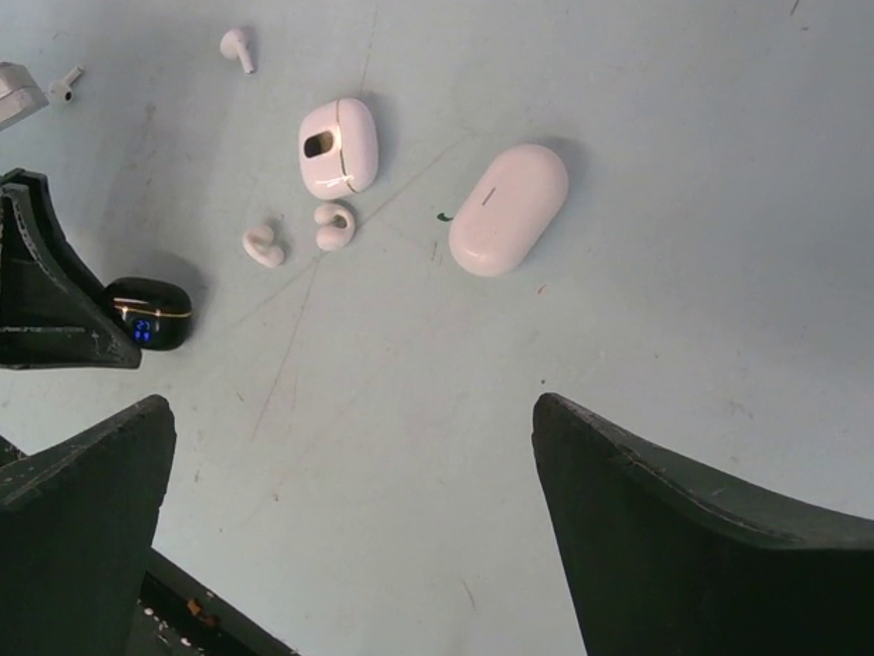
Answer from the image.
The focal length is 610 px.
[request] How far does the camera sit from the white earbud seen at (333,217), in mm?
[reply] 342
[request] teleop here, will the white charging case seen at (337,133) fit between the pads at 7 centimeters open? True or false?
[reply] True
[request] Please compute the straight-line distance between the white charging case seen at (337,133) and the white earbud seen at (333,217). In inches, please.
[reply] 1.8
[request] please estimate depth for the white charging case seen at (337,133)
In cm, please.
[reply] 32.7
